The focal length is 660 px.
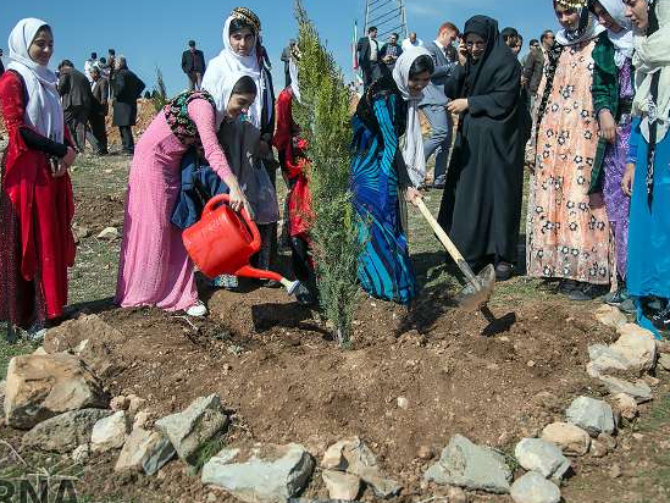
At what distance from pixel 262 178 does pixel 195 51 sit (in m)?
10.5

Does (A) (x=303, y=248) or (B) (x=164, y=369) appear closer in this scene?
(B) (x=164, y=369)

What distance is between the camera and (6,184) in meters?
3.83

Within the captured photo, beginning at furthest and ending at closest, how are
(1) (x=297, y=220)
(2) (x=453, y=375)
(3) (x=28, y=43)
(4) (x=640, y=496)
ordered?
(1) (x=297, y=220) > (3) (x=28, y=43) > (2) (x=453, y=375) > (4) (x=640, y=496)

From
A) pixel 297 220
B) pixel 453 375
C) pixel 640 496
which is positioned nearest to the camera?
pixel 640 496

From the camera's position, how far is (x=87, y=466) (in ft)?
9.05

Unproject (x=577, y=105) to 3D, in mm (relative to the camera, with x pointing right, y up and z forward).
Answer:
(1608, 966, 4375)

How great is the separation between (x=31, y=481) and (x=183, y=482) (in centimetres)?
61

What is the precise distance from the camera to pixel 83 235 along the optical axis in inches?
265

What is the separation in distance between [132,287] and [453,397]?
7.38ft

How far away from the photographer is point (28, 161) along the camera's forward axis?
3.86 m

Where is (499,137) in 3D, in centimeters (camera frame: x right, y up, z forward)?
(118, 81, 472)

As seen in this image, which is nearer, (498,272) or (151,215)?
(151,215)

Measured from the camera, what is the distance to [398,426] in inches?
113

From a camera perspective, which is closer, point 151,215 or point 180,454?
point 180,454

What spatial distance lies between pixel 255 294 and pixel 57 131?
5.17 ft

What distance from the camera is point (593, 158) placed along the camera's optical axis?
436cm

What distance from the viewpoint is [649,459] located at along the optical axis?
265cm

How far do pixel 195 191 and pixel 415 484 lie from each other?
7.82 feet

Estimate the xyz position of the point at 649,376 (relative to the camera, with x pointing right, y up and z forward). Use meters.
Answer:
(1.56, -0.62, 3.30)

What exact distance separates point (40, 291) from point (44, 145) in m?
0.88

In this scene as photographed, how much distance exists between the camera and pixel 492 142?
472 cm

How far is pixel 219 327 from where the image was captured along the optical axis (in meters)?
4.08
